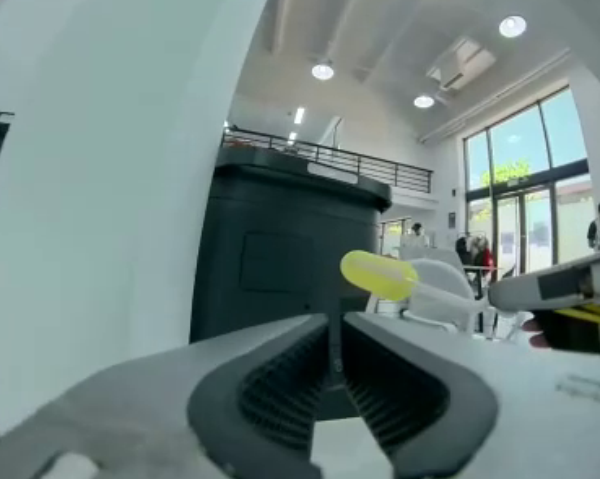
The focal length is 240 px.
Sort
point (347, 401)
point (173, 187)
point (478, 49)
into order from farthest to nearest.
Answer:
point (478, 49) > point (347, 401) > point (173, 187)

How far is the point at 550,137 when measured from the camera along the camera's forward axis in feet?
10.244

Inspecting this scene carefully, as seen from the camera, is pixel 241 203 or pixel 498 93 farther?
pixel 498 93

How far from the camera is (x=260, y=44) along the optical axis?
4741 mm

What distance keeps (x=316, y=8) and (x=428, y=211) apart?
6007 mm

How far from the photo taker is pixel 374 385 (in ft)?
0.290

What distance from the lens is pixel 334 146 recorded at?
6004 millimetres

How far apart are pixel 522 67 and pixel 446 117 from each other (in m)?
2.358

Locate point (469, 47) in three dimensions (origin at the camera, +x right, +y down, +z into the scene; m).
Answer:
(3.393, -3.783, 3.297)

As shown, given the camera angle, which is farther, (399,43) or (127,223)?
(399,43)

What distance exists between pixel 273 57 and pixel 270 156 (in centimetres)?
614.8

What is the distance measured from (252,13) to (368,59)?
5919mm

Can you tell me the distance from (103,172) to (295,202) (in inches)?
15.59

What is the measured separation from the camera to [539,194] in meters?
3.551

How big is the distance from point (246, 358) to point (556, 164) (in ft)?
19.297

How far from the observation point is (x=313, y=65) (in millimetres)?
5054

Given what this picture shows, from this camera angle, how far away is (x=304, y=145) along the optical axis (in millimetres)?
5846

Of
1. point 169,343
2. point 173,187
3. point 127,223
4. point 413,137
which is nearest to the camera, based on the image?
point 127,223

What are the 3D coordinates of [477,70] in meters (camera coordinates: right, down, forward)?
(3.924, -3.648, 3.780)

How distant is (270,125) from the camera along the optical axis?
5671mm

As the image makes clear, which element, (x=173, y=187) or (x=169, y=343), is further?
(x=169, y=343)

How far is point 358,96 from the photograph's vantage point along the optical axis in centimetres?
561.0

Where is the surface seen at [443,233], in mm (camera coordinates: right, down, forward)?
(3910, -74, 6116)
